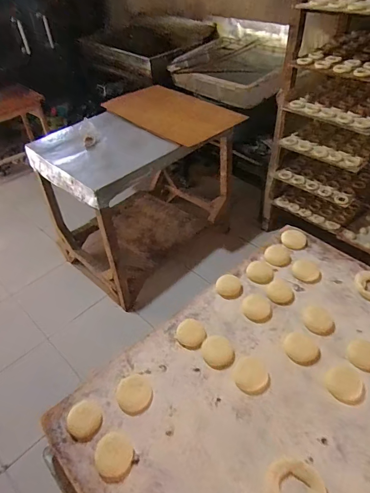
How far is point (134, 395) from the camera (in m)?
0.517
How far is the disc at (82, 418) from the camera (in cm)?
49.9
